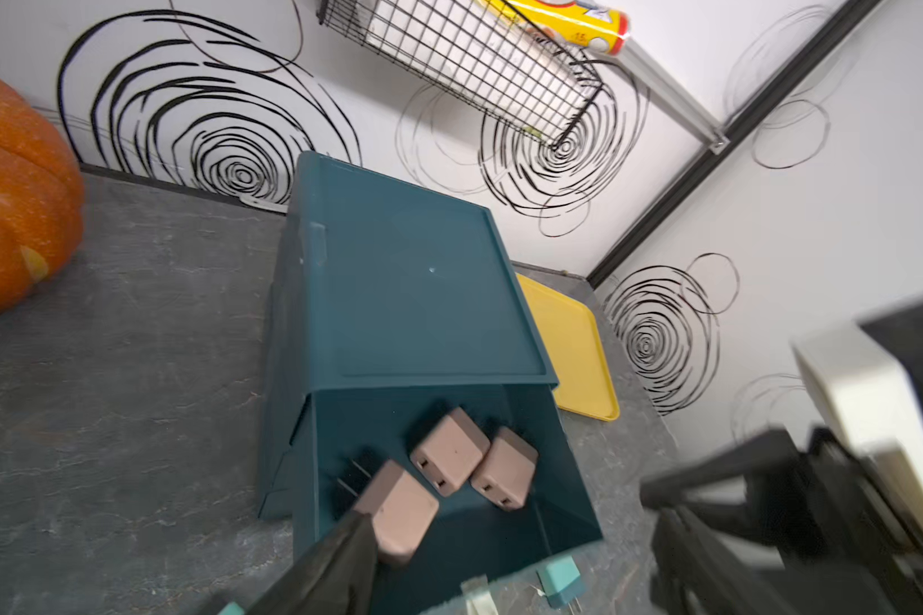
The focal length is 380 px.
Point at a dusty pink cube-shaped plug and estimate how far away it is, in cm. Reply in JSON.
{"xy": [504, 472], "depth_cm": 28.8}
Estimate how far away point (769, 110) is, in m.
0.710
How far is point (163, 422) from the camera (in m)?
0.336
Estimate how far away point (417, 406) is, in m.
0.303
